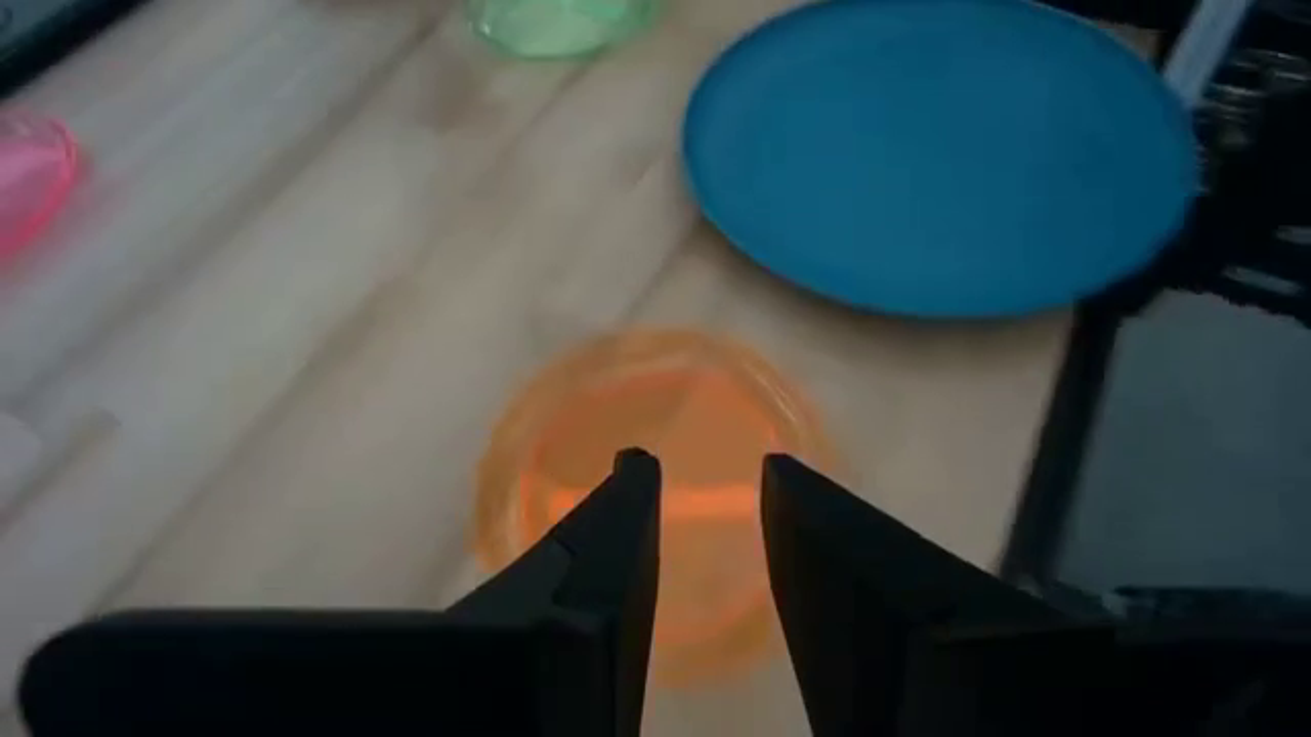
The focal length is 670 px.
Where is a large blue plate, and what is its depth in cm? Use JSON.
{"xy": [939, 152], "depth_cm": 36.1}
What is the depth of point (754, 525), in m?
0.27
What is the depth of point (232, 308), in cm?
33.4
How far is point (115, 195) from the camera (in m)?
0.38
